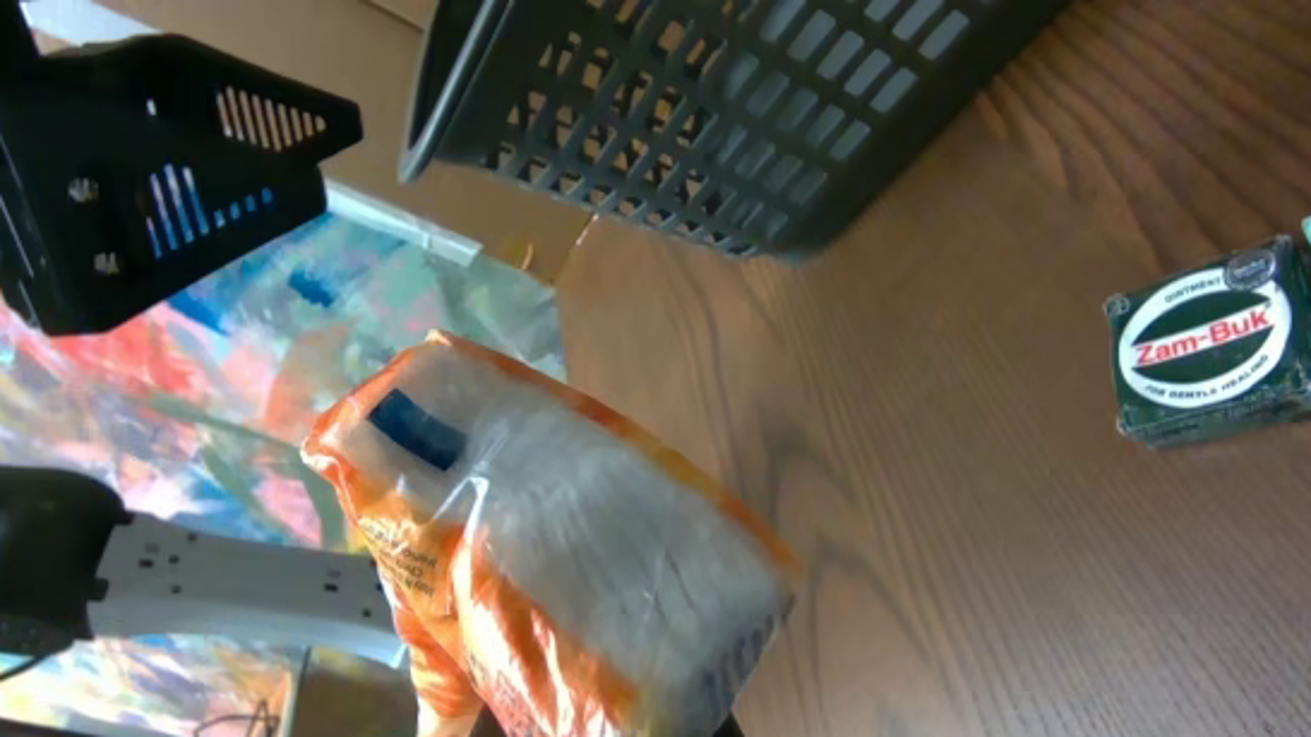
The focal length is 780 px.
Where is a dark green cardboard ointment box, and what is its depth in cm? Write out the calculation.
Position in the image: (1220, 334)
Opposite edges: (1204, 268), (1237, 430)
Span in pixels = sqrt((1237 - 1204)**2 + (430 - 268)**2) = 165 px
True span ~ 6.3 cm
Depth = focal length * true span / span in pixels = 780 * 6.3 / 165 = 29.8 cm
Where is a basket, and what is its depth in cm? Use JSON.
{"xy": [719, 118], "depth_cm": 44.2}
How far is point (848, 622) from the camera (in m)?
0.425
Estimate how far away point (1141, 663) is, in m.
0.296
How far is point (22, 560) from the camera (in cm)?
42.3
